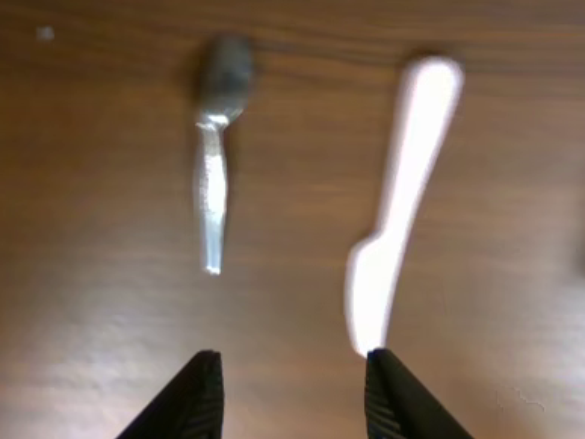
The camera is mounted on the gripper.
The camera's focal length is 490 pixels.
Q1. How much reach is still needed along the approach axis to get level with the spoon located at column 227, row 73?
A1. 6.9 inches more.

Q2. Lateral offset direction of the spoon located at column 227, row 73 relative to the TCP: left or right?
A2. My answer: left.

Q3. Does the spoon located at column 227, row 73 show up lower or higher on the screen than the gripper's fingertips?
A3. In the photo, the spoon located at column 227, row 73 appears higher than the gripper's fingertips.

